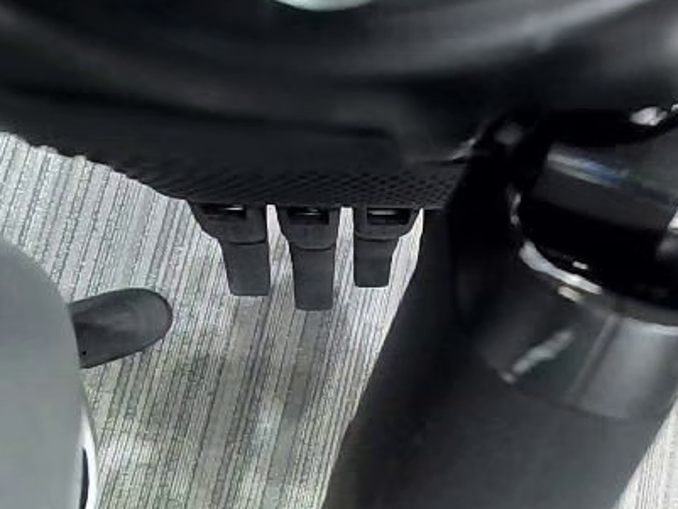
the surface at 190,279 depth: 56.5 centimetres
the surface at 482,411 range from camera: 5.9 centimetres
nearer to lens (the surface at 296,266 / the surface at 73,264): the surface at 296,266
